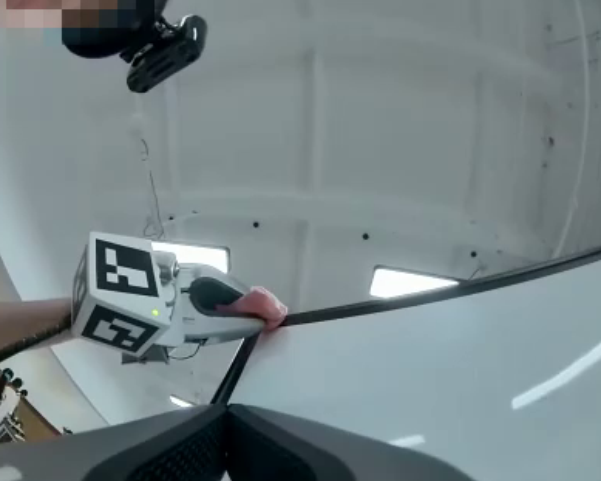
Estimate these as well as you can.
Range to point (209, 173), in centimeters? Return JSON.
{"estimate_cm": 228.3}
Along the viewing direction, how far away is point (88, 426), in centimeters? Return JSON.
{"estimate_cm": 244.8}
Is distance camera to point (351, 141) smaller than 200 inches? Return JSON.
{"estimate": true}
